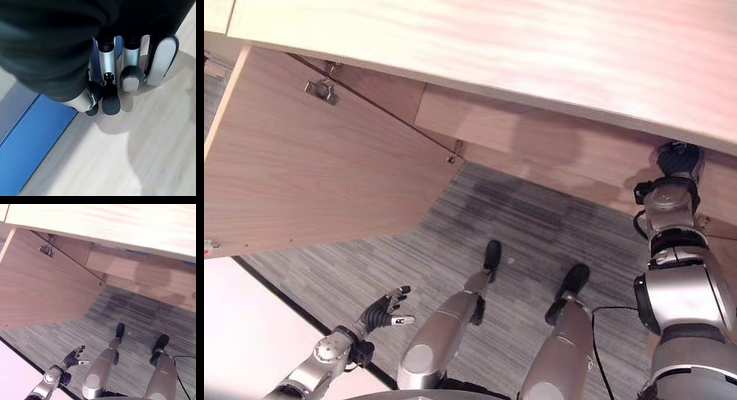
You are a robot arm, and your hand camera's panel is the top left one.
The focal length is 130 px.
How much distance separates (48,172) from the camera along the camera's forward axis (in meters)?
0.154

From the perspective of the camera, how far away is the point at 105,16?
0.064 metres

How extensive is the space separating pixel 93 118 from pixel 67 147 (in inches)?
1.89

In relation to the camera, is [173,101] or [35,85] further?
[173,101]

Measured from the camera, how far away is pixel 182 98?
11.9 cm

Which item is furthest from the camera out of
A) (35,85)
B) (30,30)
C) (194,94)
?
(194,94)

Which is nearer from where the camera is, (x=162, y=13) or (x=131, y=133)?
(x=162, y=13)

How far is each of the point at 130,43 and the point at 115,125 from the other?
0.261 ft

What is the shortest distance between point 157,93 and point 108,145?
73mm

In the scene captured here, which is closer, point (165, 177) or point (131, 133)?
point (165, 177)

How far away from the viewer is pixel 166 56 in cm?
10.5

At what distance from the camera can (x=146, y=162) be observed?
107 mm

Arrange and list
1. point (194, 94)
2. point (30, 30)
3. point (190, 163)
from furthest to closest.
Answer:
1. point (194, 94)
2. point (190, 163)
3. point (30, 30)

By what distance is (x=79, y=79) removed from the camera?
7.5 cm

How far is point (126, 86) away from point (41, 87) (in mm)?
74

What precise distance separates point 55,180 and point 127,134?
0.329 feet

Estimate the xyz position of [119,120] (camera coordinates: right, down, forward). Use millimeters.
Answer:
(23, 24, 136)

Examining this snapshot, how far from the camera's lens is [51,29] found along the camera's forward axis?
0.151 feet

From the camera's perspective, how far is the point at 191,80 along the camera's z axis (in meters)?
0.124

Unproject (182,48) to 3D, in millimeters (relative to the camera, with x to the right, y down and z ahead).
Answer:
(96, -57, 147)

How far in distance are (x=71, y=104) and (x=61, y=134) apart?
0.089m

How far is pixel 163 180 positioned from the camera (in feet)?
0.312

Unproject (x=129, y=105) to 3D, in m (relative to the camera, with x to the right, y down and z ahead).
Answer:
(0.034, 0.008, 0.138)
